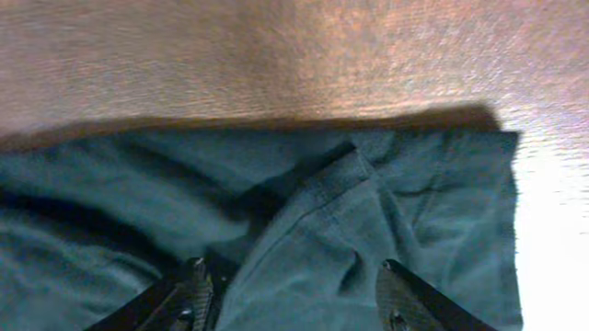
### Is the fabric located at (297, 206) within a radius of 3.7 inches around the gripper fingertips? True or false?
True

